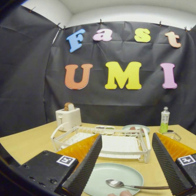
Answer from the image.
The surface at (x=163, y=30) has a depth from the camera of 77.1 cm.
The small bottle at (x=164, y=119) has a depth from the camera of 54.6 cm.
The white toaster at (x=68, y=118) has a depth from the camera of 64.9 cm.
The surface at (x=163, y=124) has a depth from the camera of 55.0 cm.
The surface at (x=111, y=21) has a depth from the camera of 92.7 cm.
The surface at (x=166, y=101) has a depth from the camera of 78.5 cm.
